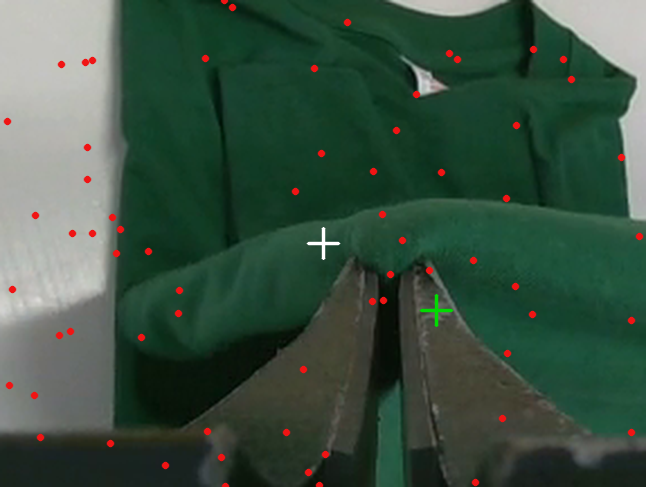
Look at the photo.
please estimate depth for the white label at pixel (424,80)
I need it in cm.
39.4 centimetres
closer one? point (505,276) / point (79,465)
Point (79,465)
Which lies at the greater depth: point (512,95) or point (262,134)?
Point (512,95)
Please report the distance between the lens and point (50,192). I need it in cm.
31.4 centimetres
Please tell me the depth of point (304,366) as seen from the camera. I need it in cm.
9.6 centimetres
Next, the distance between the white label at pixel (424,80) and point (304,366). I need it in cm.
31.4 centimetres
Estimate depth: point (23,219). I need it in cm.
30.8 centimetres
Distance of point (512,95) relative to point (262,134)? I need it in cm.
13.9 centimetres
